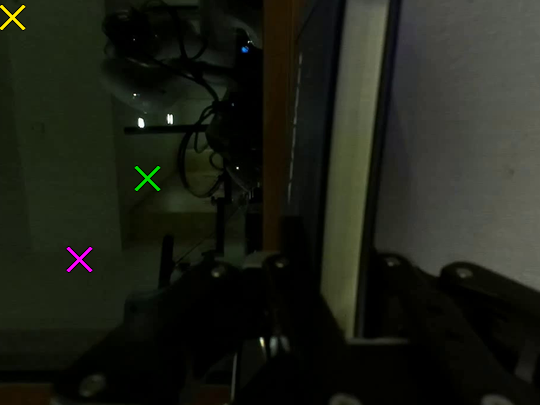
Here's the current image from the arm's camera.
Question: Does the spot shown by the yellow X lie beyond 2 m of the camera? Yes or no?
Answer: Yes

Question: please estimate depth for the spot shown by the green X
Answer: 4.51 m

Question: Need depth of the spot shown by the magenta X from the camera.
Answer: 3.97 m

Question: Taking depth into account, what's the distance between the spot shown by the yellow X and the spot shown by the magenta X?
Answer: 2.26 m

